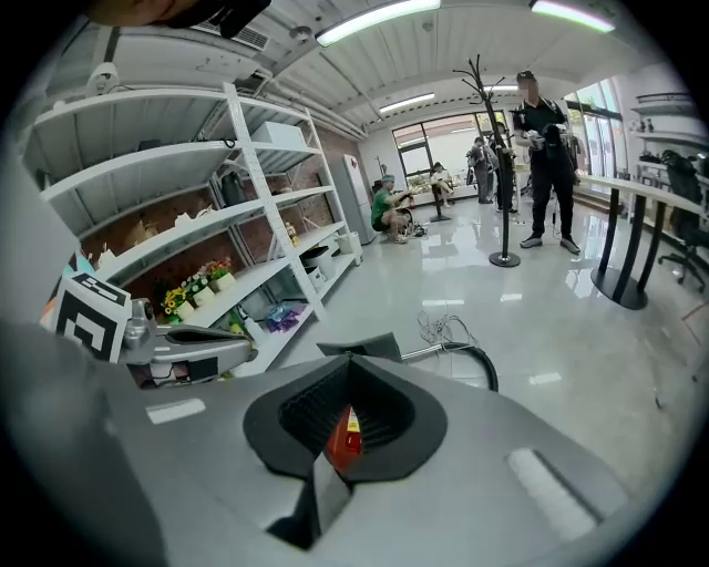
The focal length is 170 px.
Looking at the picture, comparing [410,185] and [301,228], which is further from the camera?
[410,185]

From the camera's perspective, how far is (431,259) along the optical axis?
5.435 ft

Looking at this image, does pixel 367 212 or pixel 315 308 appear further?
pixel 367 212

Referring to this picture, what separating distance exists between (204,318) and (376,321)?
998 millimetres

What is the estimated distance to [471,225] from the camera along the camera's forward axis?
2185 millimetres

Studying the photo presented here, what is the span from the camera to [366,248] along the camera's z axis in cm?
262.1

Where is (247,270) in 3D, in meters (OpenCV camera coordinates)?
(-0.823, -0.087, 1.152)

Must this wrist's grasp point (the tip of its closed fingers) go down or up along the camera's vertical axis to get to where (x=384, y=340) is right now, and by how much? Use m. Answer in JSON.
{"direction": "down", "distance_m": 0.125}

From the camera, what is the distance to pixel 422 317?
1021 millimetres

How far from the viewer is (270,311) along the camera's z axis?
1.131 meters

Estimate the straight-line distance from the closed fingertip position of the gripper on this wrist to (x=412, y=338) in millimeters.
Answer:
914

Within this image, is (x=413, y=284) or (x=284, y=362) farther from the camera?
(x=413, y=284)

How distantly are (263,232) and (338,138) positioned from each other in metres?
3.422

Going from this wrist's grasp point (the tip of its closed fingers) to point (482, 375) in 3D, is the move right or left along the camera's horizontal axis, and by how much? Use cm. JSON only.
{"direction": "right", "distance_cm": 57.1}

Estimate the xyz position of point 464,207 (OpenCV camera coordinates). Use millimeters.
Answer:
(2504, -1708, 3262)

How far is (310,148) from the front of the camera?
1333 mm

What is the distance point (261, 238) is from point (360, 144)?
462.8cm

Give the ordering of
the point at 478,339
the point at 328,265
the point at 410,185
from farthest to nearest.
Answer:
the point at 410,185 → the point at 328,265 → the point at 478,339

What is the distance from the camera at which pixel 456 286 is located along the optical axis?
116.3cm

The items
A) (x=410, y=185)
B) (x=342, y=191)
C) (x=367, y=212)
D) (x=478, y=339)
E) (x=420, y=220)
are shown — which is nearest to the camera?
(x=478, y=339)

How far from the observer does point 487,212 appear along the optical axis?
2.581 m

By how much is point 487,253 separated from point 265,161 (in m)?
2.274

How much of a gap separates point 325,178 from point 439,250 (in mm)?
2048

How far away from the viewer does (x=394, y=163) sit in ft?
13.672

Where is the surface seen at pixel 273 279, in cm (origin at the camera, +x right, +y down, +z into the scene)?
(-82.6, -2.5, 158.5)

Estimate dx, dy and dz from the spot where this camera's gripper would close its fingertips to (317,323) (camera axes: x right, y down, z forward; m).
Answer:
(-0.297, 0.283, 1.197)

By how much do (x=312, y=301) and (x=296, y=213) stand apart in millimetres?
1306
